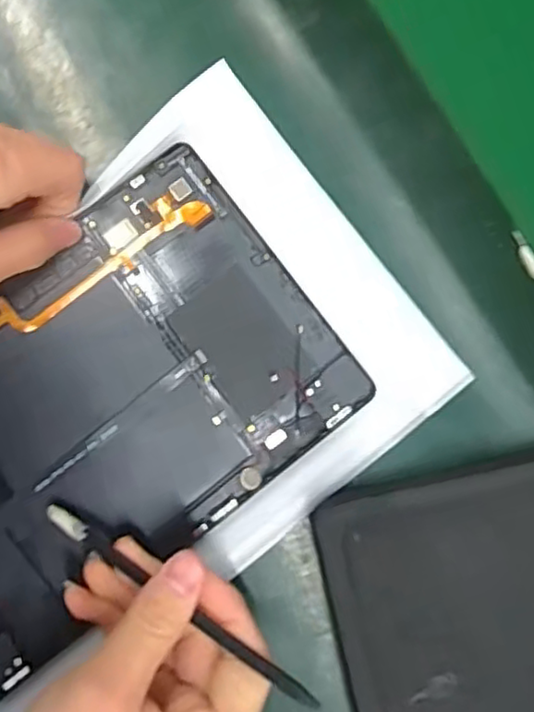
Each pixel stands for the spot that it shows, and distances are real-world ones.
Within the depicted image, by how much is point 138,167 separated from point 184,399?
0.375 feet

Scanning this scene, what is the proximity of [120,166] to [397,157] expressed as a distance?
14.1 centimetres

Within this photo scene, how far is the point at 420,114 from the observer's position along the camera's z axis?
0.332 metres

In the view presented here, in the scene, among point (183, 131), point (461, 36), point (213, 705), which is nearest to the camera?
point (213, 705)

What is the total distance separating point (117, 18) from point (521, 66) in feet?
0.925

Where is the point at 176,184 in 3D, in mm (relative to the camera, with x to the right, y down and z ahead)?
(-44, -84, 310)

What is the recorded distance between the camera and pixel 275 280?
0.322 m

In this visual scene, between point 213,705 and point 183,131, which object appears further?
point 183,131

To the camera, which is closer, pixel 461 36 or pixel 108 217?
pixel 108 217

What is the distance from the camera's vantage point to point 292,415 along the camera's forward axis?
1.067 feet

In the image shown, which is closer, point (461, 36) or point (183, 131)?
point (183, 131)

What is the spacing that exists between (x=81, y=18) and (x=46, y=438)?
0.222 m

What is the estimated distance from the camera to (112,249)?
310 millimetres

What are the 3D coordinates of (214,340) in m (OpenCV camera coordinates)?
(-0.026, -0.009, 0.319)

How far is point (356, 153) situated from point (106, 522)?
0.220 m

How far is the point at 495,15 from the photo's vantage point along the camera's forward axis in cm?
43.9

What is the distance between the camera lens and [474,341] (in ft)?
1.103

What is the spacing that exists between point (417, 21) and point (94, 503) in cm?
37.9

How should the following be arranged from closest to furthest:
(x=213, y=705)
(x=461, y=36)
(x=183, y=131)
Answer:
(x=213, y=705) → (x=183, y=131) → (x=461, y=36)

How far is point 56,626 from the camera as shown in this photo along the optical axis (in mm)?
320

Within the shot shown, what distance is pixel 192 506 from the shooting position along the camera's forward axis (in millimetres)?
323

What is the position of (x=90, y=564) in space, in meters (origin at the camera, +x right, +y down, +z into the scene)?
(-0.079, 0.091, 0.300)

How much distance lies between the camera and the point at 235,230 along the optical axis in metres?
0.317
